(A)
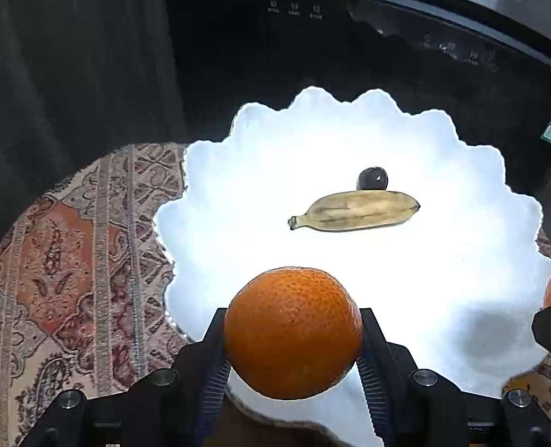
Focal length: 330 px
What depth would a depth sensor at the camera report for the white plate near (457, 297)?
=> ~22.6 cm
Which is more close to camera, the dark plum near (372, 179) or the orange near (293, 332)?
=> the orange
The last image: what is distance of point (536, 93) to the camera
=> ~27.1 cm
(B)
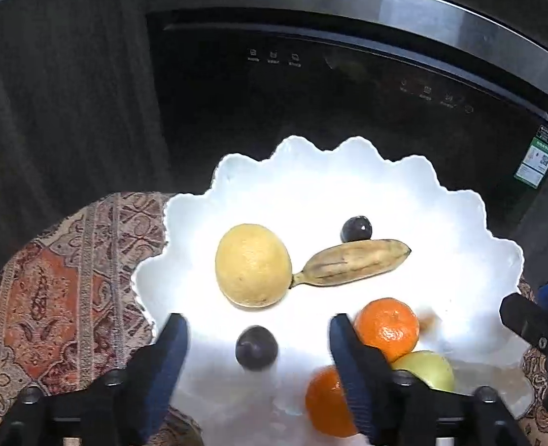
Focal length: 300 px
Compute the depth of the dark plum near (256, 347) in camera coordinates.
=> ~18.0 cm
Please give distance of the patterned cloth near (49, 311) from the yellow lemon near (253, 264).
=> ~19.6 cm
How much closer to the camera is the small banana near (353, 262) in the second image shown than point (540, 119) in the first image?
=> 6.5 cm
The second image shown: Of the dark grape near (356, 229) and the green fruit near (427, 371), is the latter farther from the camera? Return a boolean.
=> false
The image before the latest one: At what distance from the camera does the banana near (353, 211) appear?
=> ~24.6 cm
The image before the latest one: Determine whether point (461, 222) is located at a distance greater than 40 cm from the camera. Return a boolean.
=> false
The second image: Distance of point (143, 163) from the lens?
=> ~52.8 cm
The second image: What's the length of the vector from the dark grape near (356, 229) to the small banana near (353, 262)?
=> ~3.8 cm
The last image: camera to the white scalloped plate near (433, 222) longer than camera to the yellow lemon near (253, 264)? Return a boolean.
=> true
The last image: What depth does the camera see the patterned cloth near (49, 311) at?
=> ~20.9 cm
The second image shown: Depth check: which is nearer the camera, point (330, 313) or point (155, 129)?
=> point (330, 313)
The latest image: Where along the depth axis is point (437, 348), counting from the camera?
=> ~20.0 cm
